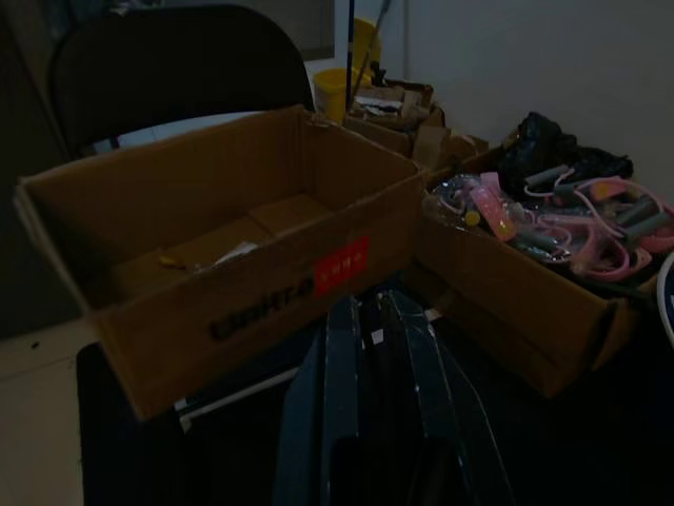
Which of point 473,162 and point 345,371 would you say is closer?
point 345,371

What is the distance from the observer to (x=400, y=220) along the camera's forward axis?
2.035 feet

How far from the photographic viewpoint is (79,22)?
2.124 feet

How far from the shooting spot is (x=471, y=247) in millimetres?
929

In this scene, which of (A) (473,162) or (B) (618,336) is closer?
(B) (618,336)

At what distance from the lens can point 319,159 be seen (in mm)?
798

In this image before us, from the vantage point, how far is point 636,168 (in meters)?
1.009

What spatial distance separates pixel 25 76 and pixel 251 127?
1.603ft

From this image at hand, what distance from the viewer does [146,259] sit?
699 mm

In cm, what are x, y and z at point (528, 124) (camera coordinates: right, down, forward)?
(48.7, -33.2, 111.2)

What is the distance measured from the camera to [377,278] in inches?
26.36

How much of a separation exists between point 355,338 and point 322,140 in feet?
2.335

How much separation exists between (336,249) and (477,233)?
17.97 inches

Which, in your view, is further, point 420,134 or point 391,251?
point 420,134

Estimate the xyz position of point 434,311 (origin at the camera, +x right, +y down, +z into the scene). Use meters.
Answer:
(0.249, 0.158, 1.149)

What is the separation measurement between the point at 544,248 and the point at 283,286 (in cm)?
58.2

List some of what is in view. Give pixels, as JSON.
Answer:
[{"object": "cardboard box", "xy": [226, 248]}]

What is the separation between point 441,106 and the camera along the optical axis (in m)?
1.524
